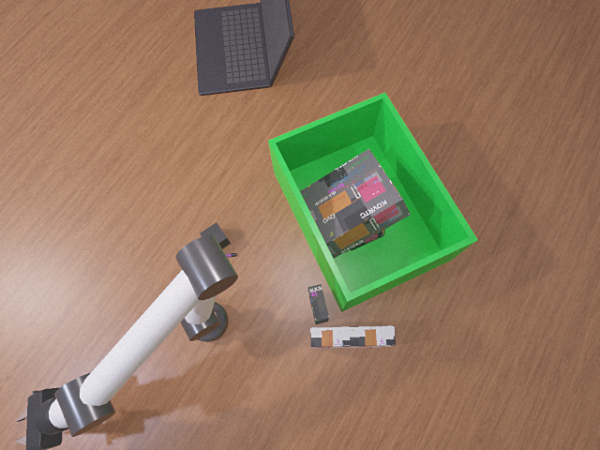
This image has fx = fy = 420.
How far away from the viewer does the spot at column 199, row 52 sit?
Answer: 1226 millimeters.
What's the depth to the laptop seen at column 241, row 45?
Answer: 1229 millimeters.
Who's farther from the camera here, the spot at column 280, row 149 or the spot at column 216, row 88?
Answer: The spot at column 216, row 88.
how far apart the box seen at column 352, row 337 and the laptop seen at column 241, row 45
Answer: 888 millimeters.
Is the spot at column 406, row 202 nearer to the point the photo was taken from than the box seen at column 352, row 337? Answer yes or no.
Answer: No.
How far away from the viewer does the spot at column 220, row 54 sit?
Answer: 1221 millimeters.
